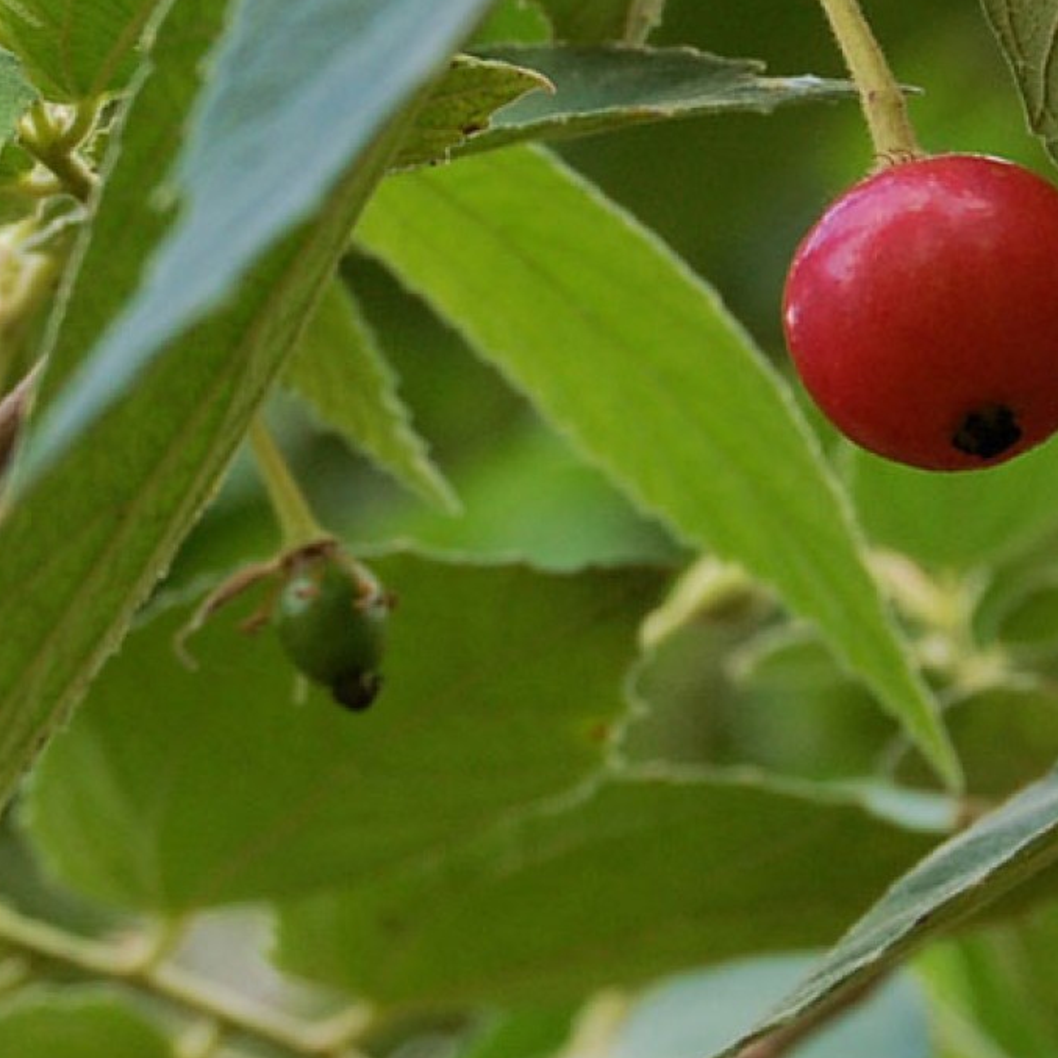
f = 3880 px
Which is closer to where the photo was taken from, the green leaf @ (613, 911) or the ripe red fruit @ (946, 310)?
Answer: The ripe red fruit
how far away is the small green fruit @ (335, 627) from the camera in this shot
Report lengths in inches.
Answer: Roughly 6.9 in
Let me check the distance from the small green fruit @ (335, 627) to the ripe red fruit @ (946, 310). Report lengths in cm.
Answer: Roughly 4.5 cm
